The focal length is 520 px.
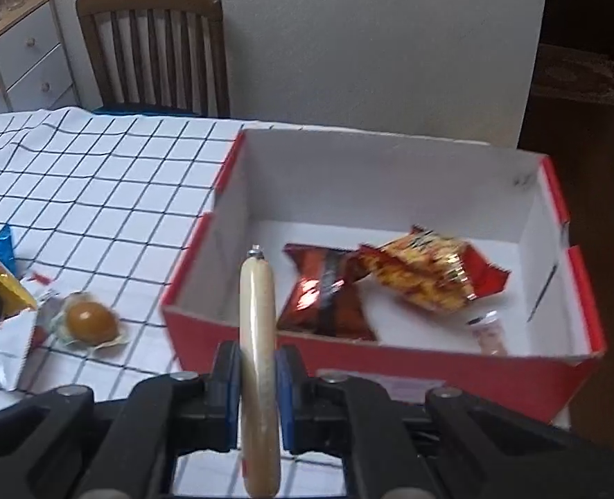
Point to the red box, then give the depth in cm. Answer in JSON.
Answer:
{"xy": [339, 355], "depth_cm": 30.2}

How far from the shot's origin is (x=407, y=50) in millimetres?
1220

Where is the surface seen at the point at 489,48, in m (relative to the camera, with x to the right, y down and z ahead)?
(0.472, -0.502, 1.185)

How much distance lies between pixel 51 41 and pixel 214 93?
495 mm

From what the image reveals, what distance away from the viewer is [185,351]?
339 mm

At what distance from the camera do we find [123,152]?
61.8 centimetres

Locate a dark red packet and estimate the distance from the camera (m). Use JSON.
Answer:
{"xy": [322, 292], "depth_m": 0.392}

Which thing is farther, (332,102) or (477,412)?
(332,102)

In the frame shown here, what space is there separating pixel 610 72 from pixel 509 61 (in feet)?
5.850

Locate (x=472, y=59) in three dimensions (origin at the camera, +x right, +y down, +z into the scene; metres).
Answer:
(0.433, -0.480, 1.213)

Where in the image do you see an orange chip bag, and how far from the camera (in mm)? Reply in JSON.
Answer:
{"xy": [433, 275], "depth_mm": 382}

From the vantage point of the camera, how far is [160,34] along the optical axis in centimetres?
121.6

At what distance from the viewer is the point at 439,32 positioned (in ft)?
3.855

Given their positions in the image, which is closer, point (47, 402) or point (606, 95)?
point (47, 402)

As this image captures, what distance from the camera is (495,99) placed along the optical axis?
4.210 ft

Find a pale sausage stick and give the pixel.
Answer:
[258,317]

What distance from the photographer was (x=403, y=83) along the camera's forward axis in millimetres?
1290

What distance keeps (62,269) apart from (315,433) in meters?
0.456

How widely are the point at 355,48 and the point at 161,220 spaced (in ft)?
2.936

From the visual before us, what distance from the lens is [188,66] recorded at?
1234 millimetres

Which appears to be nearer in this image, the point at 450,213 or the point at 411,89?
the point at 450,213
